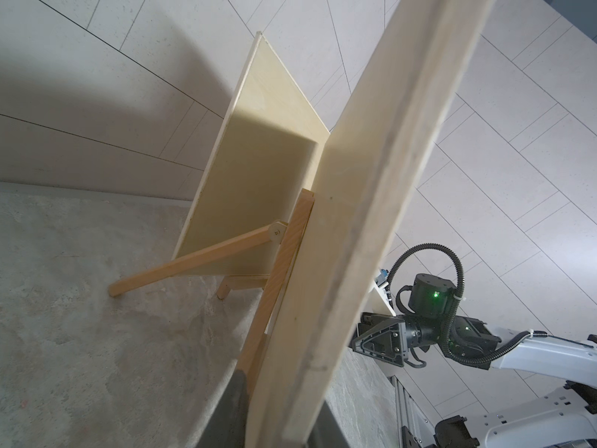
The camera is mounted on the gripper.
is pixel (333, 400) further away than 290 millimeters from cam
Yes.

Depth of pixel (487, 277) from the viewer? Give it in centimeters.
About 79.2 centimeters.

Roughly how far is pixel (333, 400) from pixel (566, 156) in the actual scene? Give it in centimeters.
About 83.3 centimeters.

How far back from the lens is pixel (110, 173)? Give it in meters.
About 0.384 meters.

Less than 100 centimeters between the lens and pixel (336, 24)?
Yes.

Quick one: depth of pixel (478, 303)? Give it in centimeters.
About 79.9 centimeters.

